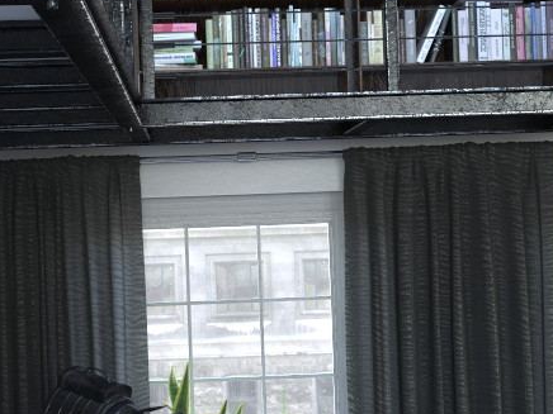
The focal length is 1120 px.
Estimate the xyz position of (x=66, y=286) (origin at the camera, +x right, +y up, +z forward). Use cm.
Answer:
(-88, -33, 468)

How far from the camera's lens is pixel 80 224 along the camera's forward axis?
4648mm

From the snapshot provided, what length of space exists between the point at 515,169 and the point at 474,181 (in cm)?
18

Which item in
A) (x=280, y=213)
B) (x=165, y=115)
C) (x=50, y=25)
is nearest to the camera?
(x=50, y=25)

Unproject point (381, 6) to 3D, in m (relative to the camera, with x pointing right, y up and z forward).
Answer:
(0.43, 0.82, 4.64)

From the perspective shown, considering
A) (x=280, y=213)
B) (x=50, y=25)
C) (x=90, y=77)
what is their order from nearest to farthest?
(x=50, y=25) → (x=90, y=77) → (x=280, y=213)

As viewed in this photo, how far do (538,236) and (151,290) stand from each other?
1688 mm

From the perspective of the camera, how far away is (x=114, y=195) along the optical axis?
15.4 ft

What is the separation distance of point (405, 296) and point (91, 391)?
56.9 inches

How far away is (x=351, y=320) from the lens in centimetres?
478

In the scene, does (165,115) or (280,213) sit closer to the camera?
(165,115)

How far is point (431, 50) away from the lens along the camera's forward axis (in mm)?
4674

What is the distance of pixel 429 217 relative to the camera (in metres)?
4.77

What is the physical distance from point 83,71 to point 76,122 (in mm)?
1433

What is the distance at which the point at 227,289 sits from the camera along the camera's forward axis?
4.95 metres

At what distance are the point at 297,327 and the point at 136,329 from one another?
0.74 m

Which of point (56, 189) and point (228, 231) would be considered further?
point (228, 231)

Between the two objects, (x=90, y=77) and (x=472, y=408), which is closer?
(x=90, y=77)

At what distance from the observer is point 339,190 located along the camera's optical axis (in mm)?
4871

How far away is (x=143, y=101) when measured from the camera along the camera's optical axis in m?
3.85

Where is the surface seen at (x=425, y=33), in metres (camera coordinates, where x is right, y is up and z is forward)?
(0.62, 0.72, 4.71)

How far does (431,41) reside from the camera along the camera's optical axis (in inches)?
183

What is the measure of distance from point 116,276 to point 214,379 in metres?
0.65
